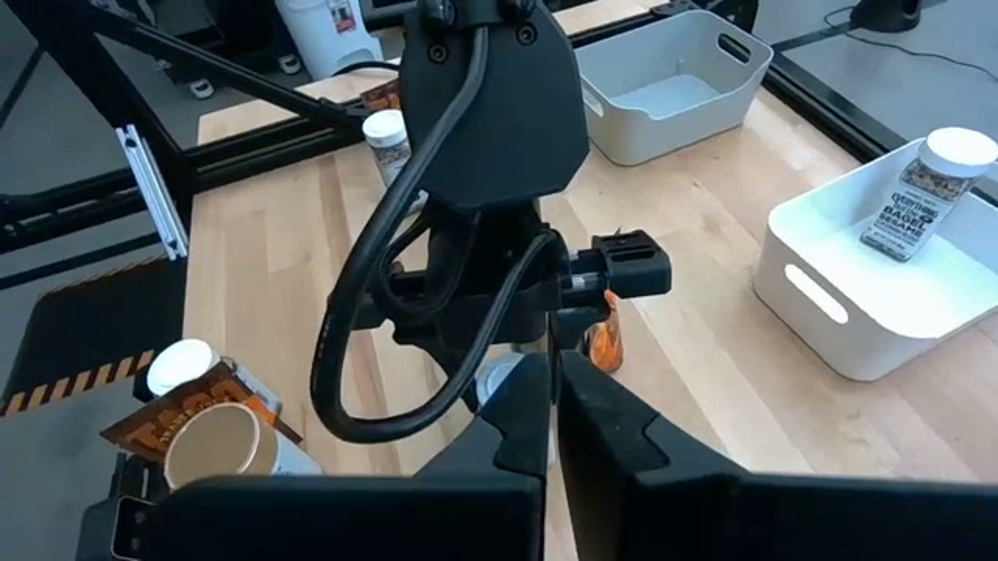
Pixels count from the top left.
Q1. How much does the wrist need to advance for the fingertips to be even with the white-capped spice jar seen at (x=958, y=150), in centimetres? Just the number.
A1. 29.2

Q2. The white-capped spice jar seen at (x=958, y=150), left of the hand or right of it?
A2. right

